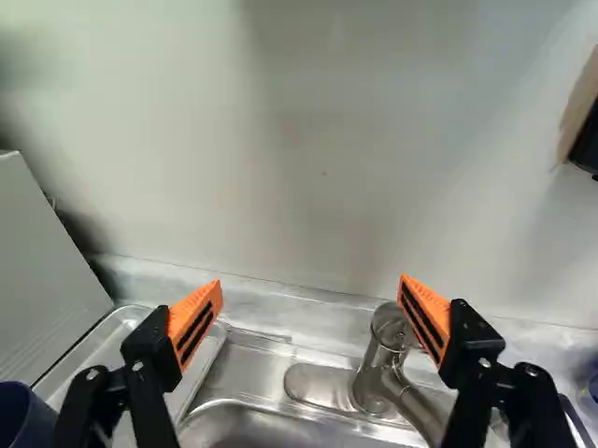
- camera range to the tap seen at (372, 369): 26.8 cm
- the surface at (262, 300)/the surface at (197, 161) closer to camera: the surface at (197, 161)
- range to the surface at (370, 275): 35.1 cm
- the surface at (149, 190) distance from viewpoint: 34.5 cm
- camera depth of the surface at (553, 63): 18.2 cm
- the surface at (447, 119) z distance from camera: 22.2 cm
- depth at the surface at (562, 180): 23.0 cm
